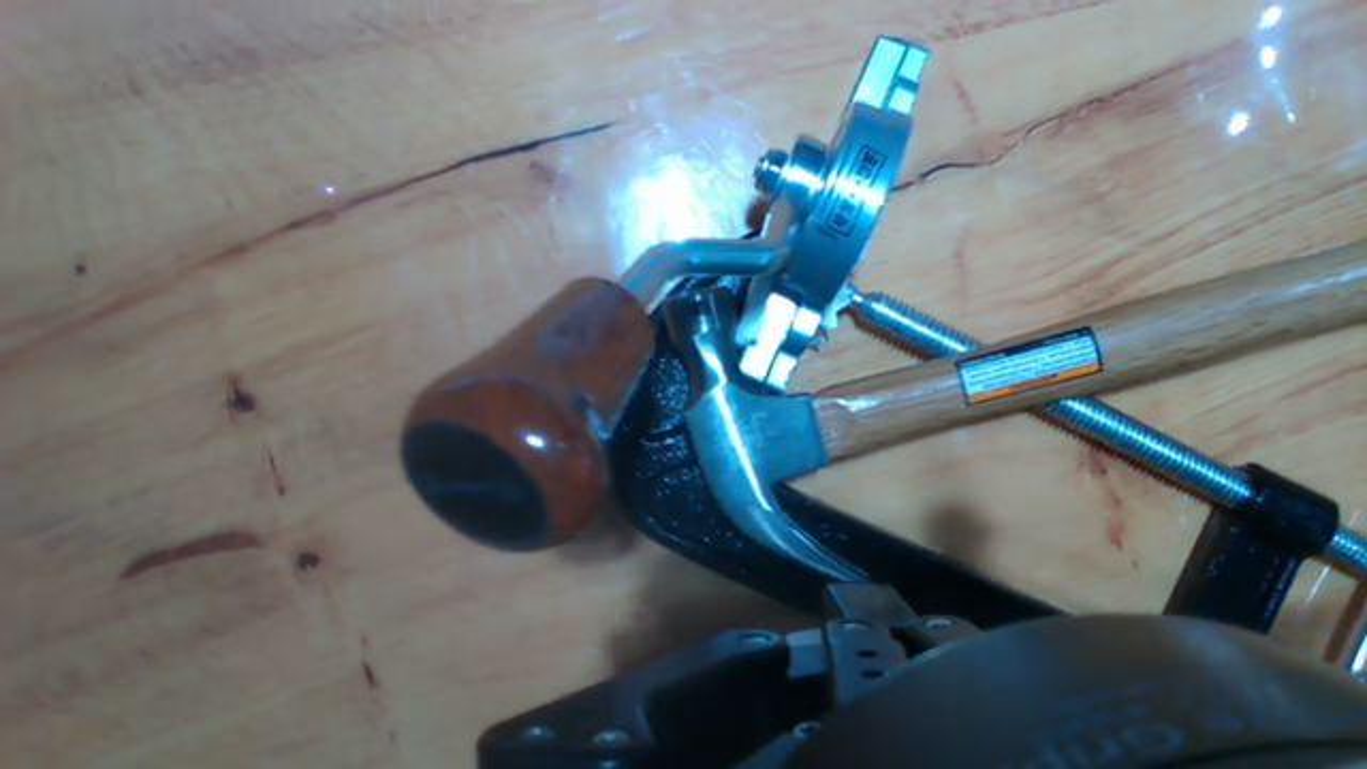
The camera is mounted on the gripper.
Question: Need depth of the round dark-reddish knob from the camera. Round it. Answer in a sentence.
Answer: In camera coordinates, the round dark-reddish knob has a depth of 19 cm.

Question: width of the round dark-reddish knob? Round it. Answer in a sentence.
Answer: The breadth of the round dark-reddish knob is about 4 cm.

